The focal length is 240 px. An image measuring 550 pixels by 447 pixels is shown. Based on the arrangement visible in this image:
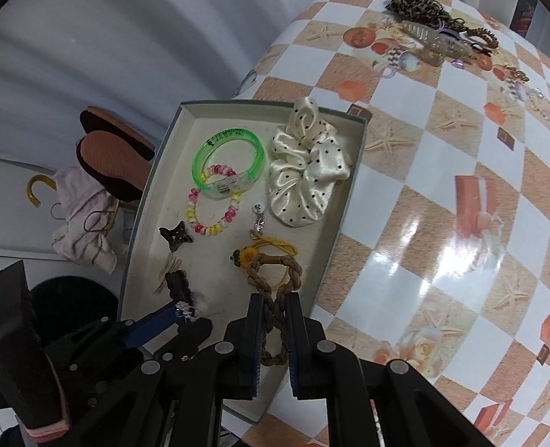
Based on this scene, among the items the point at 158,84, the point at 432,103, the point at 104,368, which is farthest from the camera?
the point at 158,84

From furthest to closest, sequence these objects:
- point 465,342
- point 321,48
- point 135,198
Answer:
point 135,198 → point 321,48 → point 465,342

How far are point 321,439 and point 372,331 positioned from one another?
0.454 feet

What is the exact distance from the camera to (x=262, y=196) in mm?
227

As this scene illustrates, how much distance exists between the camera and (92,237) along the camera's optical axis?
428 mm

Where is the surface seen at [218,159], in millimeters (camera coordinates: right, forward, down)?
(-61, 251, -71)

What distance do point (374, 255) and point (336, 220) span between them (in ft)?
0.154

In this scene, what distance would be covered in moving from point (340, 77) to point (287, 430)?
39.0cm

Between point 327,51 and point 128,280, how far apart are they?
371mm

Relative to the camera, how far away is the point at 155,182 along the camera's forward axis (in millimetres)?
251

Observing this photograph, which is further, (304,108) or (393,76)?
(393,76)

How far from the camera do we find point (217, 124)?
263 millimetres

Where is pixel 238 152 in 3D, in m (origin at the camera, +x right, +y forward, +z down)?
(-0.038, 0.244, -0.075)

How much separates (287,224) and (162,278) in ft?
0.531

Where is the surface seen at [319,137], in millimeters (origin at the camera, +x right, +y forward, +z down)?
(36, 186, -71)

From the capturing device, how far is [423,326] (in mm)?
166

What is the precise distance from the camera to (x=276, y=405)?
0.642 feet

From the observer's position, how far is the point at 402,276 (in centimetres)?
18.1

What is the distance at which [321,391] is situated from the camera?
58 mm

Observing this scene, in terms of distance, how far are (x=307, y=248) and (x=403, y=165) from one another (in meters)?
0.119

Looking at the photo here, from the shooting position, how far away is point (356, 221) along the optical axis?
20.2 centimetres

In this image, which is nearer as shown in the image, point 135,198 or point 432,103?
point 432,103

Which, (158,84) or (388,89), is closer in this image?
(388,89)
